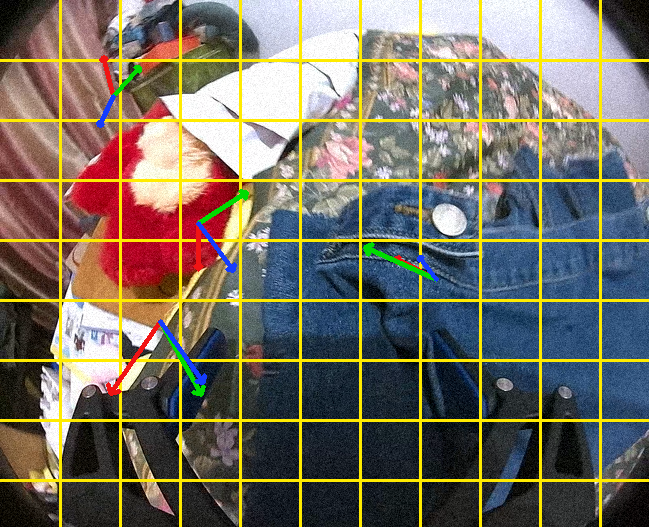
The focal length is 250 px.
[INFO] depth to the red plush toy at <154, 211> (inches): 8.5
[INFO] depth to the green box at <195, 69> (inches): 30.5
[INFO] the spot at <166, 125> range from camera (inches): 9.0
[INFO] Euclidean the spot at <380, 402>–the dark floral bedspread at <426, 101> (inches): 12.3
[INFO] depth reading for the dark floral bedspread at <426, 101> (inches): 9.5
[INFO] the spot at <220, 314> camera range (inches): 5.3
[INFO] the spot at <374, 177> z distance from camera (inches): 7.0
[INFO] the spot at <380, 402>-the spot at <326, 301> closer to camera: spot at <380, 402>
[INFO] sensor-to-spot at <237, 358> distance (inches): 4.8
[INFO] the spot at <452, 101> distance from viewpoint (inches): 9.8
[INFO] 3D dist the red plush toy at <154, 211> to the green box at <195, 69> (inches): 42.9
